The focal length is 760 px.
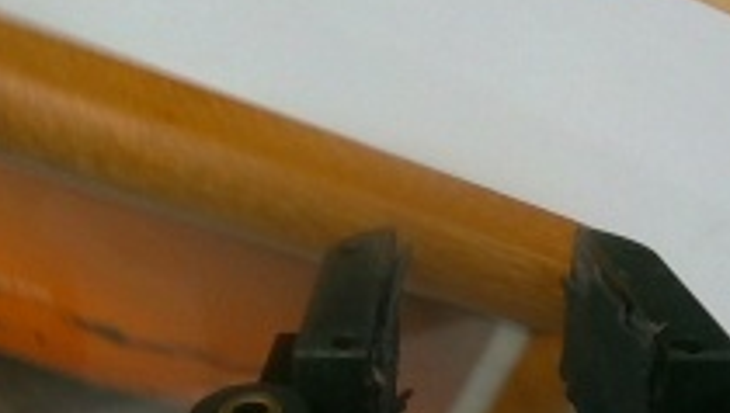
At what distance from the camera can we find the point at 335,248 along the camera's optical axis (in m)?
0.104

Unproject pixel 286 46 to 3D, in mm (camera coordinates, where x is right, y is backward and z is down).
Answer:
(-35, -351, -72)

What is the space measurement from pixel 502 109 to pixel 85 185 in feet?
0.758

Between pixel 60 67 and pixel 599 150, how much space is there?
236mm

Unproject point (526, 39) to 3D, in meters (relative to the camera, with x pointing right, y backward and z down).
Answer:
(0.075, -0.350, -0.076)

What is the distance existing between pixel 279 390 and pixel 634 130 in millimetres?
267

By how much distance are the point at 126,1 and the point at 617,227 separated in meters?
0.256

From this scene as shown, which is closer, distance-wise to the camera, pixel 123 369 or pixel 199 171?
pixel 199 171

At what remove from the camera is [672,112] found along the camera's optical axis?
313 millimetres

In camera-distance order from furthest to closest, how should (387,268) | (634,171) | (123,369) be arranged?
(634,171) → (123,369) → (387,268)

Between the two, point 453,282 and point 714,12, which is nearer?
point 453,282

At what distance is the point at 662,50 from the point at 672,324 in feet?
0.979

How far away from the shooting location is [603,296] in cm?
8.6

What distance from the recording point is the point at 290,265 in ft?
0.395

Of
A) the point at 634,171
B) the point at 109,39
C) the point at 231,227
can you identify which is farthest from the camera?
the point at 109,39

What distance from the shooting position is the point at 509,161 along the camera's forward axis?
0.975ft

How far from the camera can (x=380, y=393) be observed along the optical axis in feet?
0.245

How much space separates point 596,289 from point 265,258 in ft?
0.175

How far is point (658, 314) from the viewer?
7.7 centimetres

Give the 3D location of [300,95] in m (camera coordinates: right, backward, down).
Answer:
(-0.027, -0.328, -0.047)

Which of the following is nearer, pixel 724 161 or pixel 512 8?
pixel 724 161

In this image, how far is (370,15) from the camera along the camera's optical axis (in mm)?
366

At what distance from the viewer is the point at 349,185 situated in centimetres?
10.8
